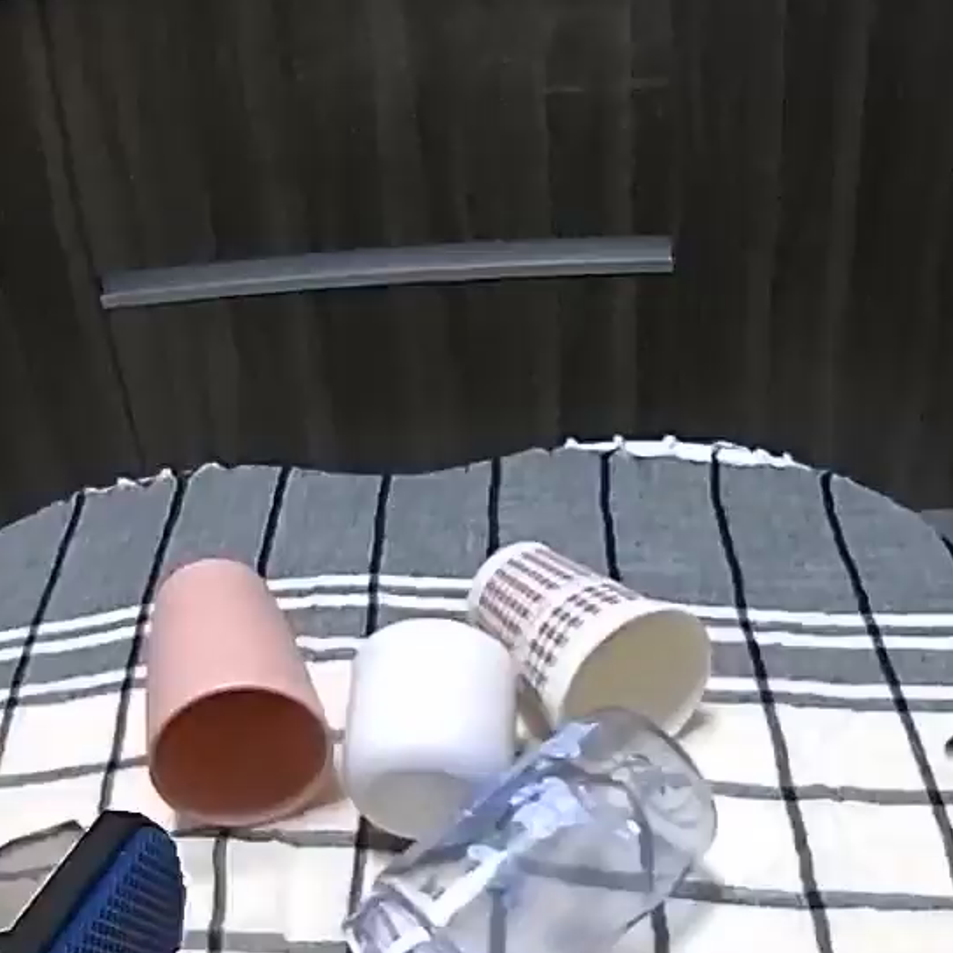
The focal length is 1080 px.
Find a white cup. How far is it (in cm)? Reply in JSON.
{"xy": [588, 646], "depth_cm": 40.2}
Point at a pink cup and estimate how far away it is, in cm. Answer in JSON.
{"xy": [237, 750], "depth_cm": 42.0}
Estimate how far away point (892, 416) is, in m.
1.16
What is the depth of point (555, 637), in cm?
41.5
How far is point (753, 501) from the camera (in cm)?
58.5
